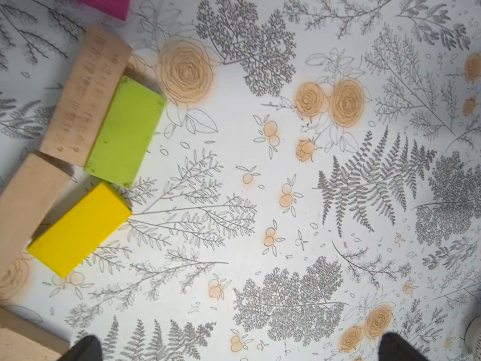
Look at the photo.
Prompt: What's the physical length of the green block at <137, 105> (cm)?
Response: 6.0 centimetres.

Prompt: Estimate the distance between the camera and the green block at <137, 105>. Answer in cm.
Response: 17.9 centimetres.

